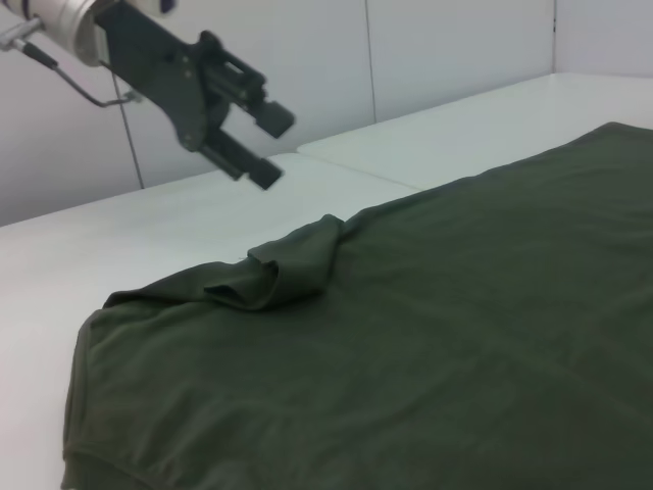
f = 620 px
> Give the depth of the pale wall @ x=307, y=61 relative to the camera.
94.9 centimetres
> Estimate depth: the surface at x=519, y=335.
39.6 centimetres
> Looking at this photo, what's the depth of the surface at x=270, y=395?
36.6 centimetres
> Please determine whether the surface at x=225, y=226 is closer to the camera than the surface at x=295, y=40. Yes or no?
Yes
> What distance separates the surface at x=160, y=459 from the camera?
32.7 centimetres
